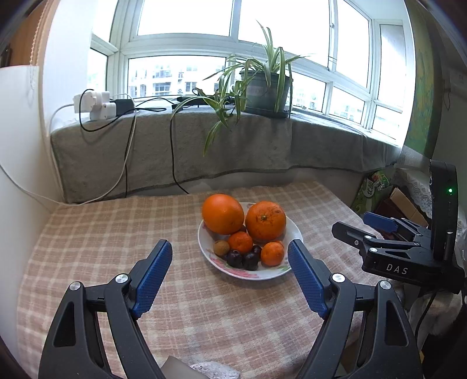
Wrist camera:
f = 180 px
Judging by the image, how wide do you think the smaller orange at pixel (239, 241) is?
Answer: about 0.035 meters
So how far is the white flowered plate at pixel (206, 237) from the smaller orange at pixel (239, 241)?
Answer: about 0.057 meters
